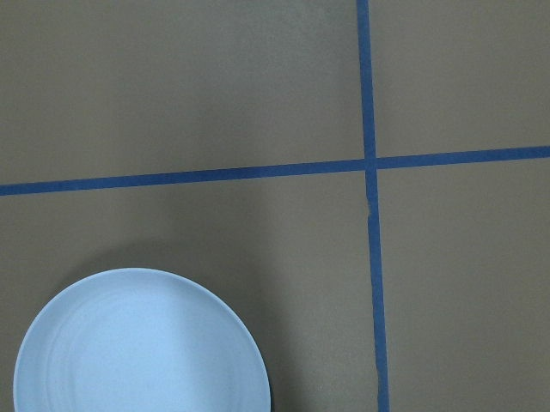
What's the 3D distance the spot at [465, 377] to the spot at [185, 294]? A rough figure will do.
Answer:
Approximately 26 cm.
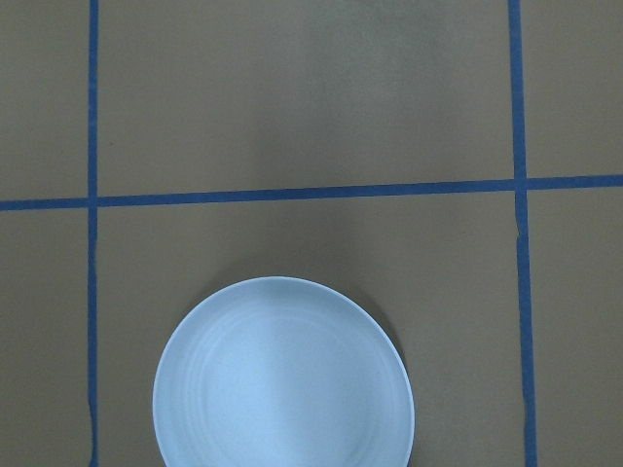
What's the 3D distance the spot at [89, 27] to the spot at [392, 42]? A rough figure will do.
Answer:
Approximately 31 cm.
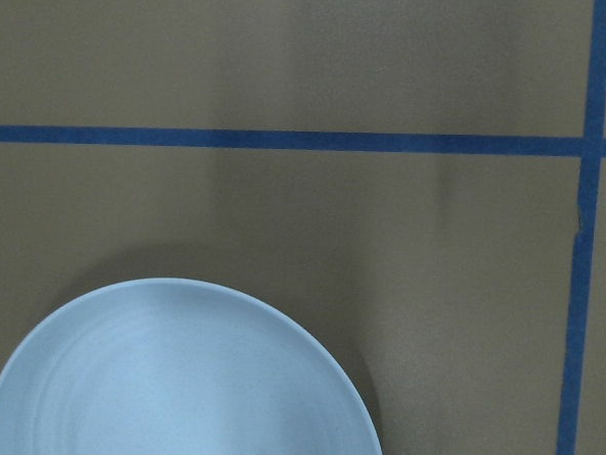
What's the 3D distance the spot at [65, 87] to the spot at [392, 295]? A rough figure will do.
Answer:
Approximately 22 cm.
